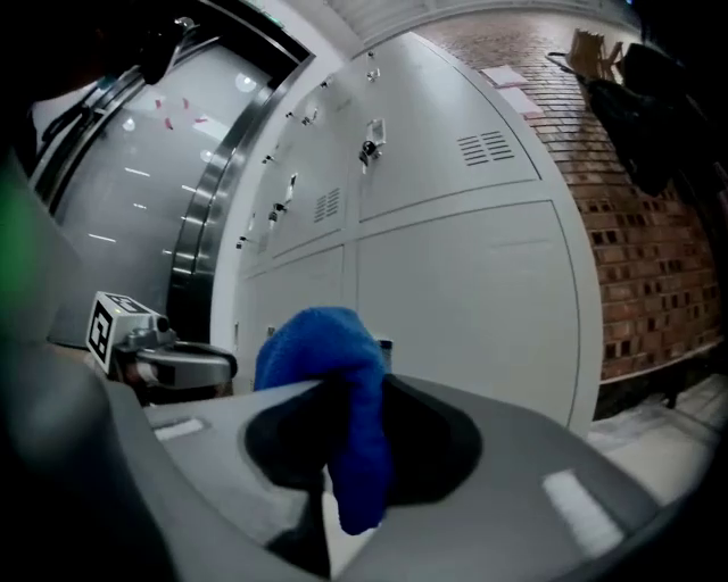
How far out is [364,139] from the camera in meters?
0.302

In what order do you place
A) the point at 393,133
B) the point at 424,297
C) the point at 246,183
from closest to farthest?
the point at 424,297
the point at 393,133
the point at 246,183

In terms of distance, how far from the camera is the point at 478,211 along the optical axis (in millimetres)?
170

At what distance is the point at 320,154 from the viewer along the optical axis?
394 mm

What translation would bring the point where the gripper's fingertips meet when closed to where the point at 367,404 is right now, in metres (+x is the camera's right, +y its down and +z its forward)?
(0.009, 0.015, -0.015)

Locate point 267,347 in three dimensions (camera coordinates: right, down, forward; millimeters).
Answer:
(-59, 35, 94)

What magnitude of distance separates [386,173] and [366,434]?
1.090 feet

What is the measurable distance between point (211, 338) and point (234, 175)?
71.6cm

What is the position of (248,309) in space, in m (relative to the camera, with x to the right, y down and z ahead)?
(-0.364, 0.062, 0.476)

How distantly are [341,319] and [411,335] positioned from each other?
130mm

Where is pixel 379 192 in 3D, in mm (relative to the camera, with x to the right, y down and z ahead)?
(23, -157, 255)

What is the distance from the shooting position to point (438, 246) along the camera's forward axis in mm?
193

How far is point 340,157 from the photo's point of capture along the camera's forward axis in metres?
0.336

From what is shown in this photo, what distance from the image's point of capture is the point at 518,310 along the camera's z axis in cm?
13.7

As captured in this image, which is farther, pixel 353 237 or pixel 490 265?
pixel 353 237

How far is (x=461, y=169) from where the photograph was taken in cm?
18.5

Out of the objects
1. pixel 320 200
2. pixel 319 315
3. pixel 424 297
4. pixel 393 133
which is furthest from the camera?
pixel 320 200

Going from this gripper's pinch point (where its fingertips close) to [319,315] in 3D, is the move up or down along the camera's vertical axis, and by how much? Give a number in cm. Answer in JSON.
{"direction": "up", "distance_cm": 3.9}

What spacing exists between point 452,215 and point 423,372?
0.626 feet

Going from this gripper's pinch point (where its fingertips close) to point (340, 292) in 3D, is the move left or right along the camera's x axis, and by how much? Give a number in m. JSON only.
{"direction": "left", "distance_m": 0.031}

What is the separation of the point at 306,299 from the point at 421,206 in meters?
0.249

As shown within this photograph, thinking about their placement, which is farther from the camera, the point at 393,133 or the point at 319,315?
the point at 393,133

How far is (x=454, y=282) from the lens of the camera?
17.8 centimetres

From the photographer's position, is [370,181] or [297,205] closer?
[370,181]

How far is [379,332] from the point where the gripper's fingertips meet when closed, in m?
0.117

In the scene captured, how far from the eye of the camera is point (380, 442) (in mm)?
87

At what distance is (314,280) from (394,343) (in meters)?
0.185
